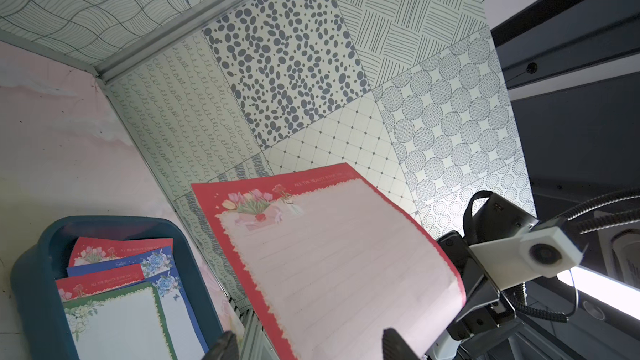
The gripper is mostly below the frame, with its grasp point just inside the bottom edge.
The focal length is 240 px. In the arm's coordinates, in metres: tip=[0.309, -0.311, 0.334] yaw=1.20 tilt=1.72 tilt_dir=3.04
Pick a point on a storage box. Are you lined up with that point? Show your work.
Storage box: at (35, 295)
Going straight down, the gripper lands: below the image
Offset right in the image ≈ -0.089 m
Offset up in the image ≈ 0.143 m
Image right, in the arm's axes = (cos(yaw), sin(yaw)) = (cos(1.20), sin(1.20)) = (0.362, 0.932)
Image up, in the arm's axes = (-sin(yaw), cos(yaw)) = (-0.932, 0.362)
Move = offset right × image right + offset up × image up = -0.089 × (0.362, 0.932) + 0.143 × (-0.932, 0.362) = (-0.165, -0.031) m
Target = tip + move = (0.309, -0.311) + (-0.165, -0.031) = (0.144, -0.342) m
Distance to move = √((-0.165)² + (-0.031)²) = 0.168 m
Lined up (within 0.02 m)? 0.168 ≥ 0.02, so no
